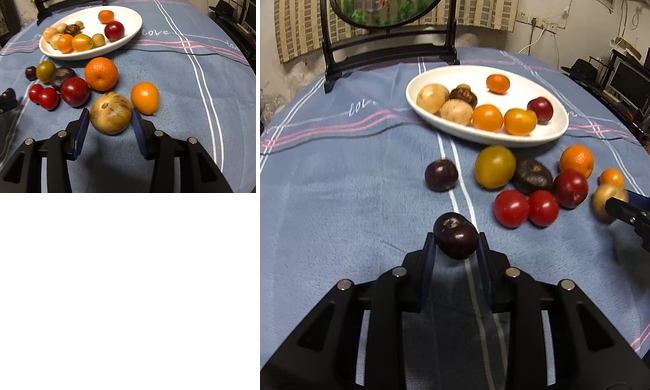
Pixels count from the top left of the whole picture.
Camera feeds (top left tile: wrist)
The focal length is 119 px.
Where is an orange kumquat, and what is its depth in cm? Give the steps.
Position in the image: (144, 97)
Edges: (145, 81), (145, 114)
Apparent span = 114 − 81 = 33 px
Physical span ≈ 3.7 cm
Depth = focal length × physical span ÷ apparent span = 119 × 3.7 ÷ 33 = 13.3 cm
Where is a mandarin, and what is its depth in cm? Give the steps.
Position in the image: (101, 74)
Edges: (91, 59), (110, 88)
Apparent span = √((110 − 91)² + (88 − 59)²) = 35 px
Physical span ≈ 4.5 cm
Depth = focal length × physical span ÷ apparent span = 119 × 4.5 ÷ 35 = 15.3 cm
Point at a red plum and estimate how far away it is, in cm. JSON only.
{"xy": [75, 91], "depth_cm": 13.8}
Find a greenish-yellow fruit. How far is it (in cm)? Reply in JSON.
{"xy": [45, 71], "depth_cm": 17.8}
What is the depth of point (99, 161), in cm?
11.0
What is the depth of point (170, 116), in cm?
13.1
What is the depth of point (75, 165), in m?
0.107
